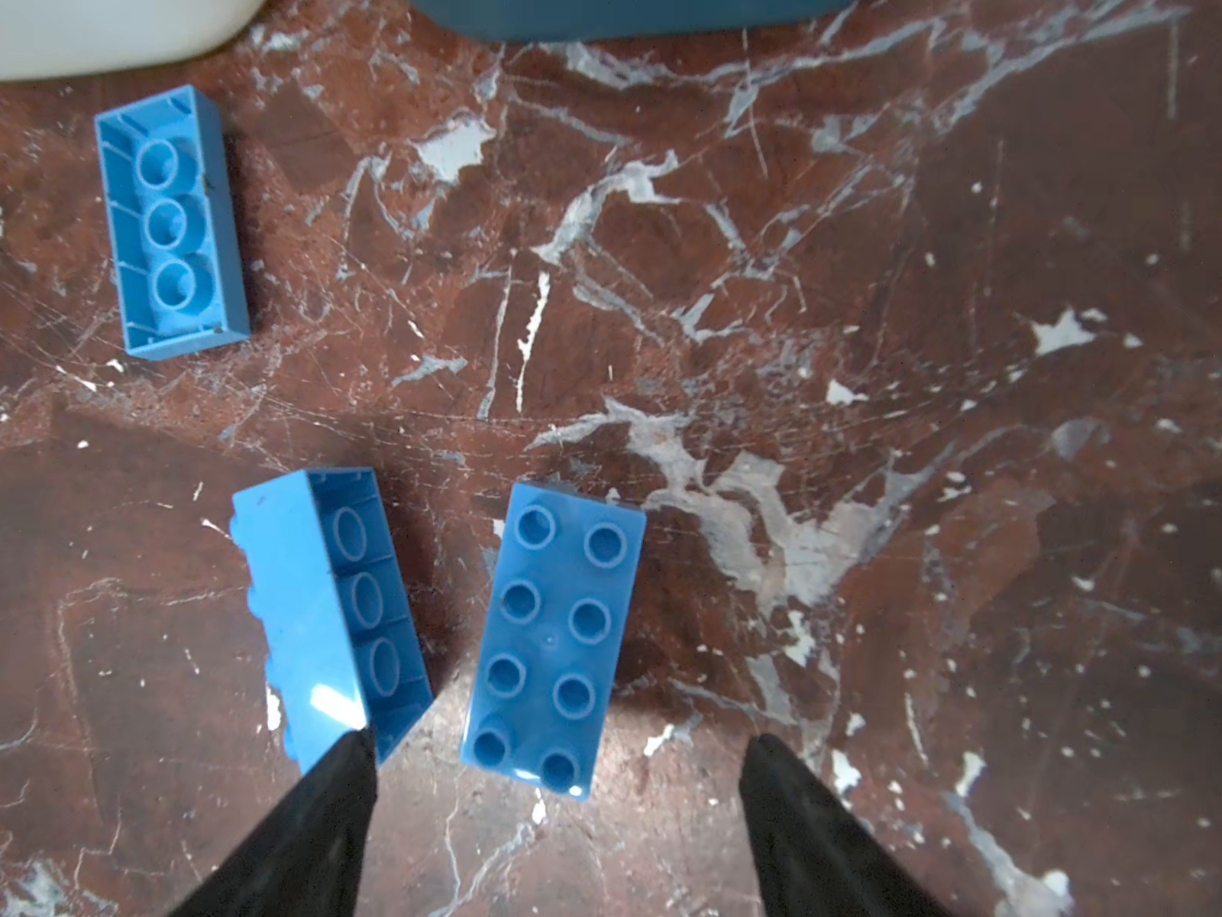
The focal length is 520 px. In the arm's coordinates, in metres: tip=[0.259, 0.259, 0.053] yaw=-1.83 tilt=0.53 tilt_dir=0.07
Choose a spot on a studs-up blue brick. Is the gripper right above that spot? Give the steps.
Studs-up blue brick: pixel (552, 635)
Where the gripper would land: (562, 707)
Error right in the image ~ -0.003 m
Error up in the image ~ 0.014 m
Image right, in the arm's axes = (cos(yaw), sin(yaw)) = (cos(-1.83), sin(-1.83)) = (-0.256, -0.967)
Image up, in the arm's axes = (-sin(yaw), cos(yaw)) = (0.967, -0.256)
Move = error right * image right + error up * image up = -0.003 * (-0.256, -0.967) + 0.014 * (0.967, -0.256) = (0.014, -0.001) m
Goal = tip + move = (0.259, 0.259) + (0.014, -0.001) = (0.273, 0.258) m
Length of the move = sqrt(0.014**2 + (-0.001)**2) = 0.014 m
Lined up (within 0.02 m)? 0.014 < 0.02, so yes
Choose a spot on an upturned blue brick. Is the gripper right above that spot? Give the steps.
Upturned blue brick: pixel (170, 222)
Where the gripper would land: (562, 707)
Error right in the image ~ -0.117 m
Error up in the image ~ 0.117 m
Image right, in the arm's axes = (cos(yaw), sin(yaw)) = (cos(-1.83), sin(-1.83)) = (-0.256, -0.967)
Image up, in the arm's axes = (-sin(yaw), cos(yaw)) = (0.967, -0.256)
Move = error right * image right + error up * image up = -0.117 * (-0.256, -0.967) + 0.117 * (0.967, -0.256) = (0.143, 0.083) m
Goal = tip + move = (0.259, 0.259) + (0.143, 0.083) = (0.402, 0.342) m
Length of the move = sqrt(0.143**2 + 0.083**2) = 0.165 m
Lined up (within 0.02 m)? 0.165 >= 0.02, so no
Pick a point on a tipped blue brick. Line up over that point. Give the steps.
Tipped blue brick: pixel (332, 612)
Where the gripper would land: (562, 707)
Error right in the image ~ -0.050 m
Error up in the image ~ 0.020 m
Image right, in the arm's axes = (cos(yaw), sin(yaw)) = (cos(-1.83), sin(-1.83)) = (-0.256, -0.967)
Image up, in the arm's axes = (-sin(yaw), cos(yaw)) = (0.967, -0.256)
Move = error right * image right + error up * image up = -0.050 * (-0.256, -0.967) + 0.020 * (0.967, -0.256) = (0.032, 0.043) m
Goal = tip + move = (0.259, 0.259) + (0.032, 0.043) = (0.291, 0.302) m
Length of the move = sqrt(0.032**2 + 0.043**2) = 0.054 m
Already lined up (within 0.02 m)? 0.054 >= 0.02, so no
